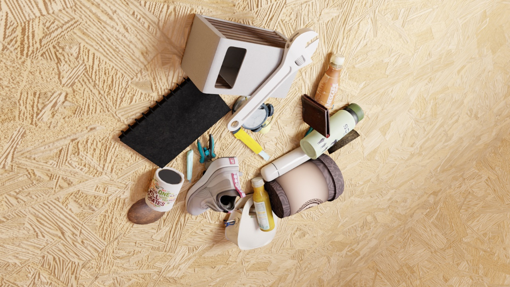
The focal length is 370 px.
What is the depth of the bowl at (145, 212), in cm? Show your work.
Opposite edges: (132, 204), (156, 221)
Real size: about 8.0 cm
Size in the image = sqrt((156 - 132)^2 + (221 - 204)^2) = 29 px
Depth = focal length * real size / size in the image = 370 * 8.0 / 29 = 102.1 cm
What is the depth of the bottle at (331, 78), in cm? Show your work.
Opposite edges: (337, 53), (323, 105)
Real size: about 15.4 cm
Size in the image = sqrt((337 - 323)^2 + (105 - 53)^2) = 54 px
Depth = focal length * real size / size in the image = 370 * 15.4 / 54 = 105.5 cm
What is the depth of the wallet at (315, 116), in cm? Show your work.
Opposite edges: (302, 94), (327, 137)
Real size: about 14.6 cm
Size in the image = sqrt((327 - 302)^2 + (137 - 94)^2) = 50 px
Depth = focal length * real size / size in the image = 370 * 14.6 / 50 = 108.0 cm
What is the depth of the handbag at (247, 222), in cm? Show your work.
Opposite edges: (235, 203), (273, 237)
Real size: about 17.9 cm
Size in the image = sqrt((273 - 235)^2 + (237 - 203)^2) = 51 px
Depth = focal length * real size / size in the image = 370 * 17.9 / 51 = 129.9 cm
